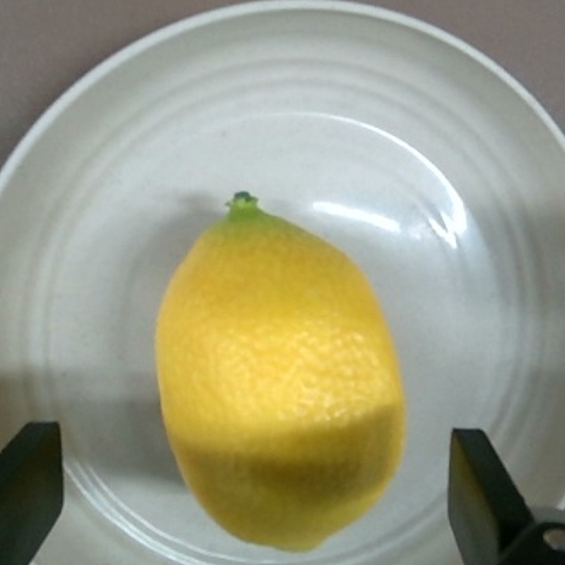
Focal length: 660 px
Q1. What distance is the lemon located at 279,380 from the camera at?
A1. It's roughly 14.8 cm from the lens.

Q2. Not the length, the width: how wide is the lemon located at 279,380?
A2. Around 7.0 cm across.

